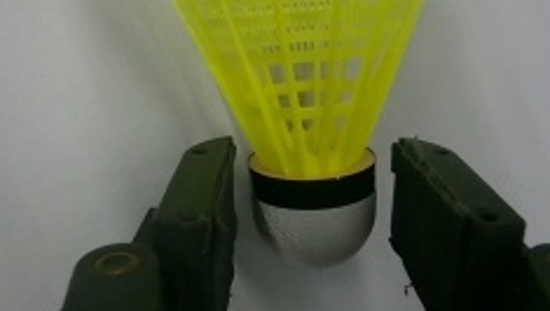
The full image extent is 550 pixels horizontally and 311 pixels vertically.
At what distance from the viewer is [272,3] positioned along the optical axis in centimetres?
6.5

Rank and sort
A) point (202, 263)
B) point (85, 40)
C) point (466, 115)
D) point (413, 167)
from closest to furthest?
point (202, 263) → point (413, 167) → point (85, 40) → point (466, 115)

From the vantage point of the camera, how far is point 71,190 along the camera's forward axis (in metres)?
0.112

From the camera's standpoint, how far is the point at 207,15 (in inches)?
2.77

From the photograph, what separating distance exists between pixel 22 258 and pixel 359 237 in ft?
0.238

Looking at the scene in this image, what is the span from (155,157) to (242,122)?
39mm

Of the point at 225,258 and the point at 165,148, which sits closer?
the point at 225,258

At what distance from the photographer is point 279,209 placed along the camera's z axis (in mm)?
85

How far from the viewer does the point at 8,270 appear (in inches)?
4.28

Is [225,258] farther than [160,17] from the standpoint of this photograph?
No

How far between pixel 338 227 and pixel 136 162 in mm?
52

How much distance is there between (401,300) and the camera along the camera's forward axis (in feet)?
0.422

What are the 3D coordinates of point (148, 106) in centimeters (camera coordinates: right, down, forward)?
(-2.9, -1.1, 11.5)

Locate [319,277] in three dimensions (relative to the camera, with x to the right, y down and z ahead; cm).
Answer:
(1.1, 2.9, 12.4)

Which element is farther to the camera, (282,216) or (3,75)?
(3,75)

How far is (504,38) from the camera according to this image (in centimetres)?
13.6

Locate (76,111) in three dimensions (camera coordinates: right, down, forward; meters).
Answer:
(-0.044, -0.010, 0.112)

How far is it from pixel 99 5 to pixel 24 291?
0.065 meters

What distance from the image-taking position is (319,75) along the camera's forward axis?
0.236 feet

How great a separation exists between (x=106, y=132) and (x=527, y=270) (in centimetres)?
8.7

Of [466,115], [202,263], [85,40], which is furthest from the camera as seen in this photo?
[466,115]

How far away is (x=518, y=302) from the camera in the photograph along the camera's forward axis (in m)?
0.067

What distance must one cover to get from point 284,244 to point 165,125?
0.145 ft
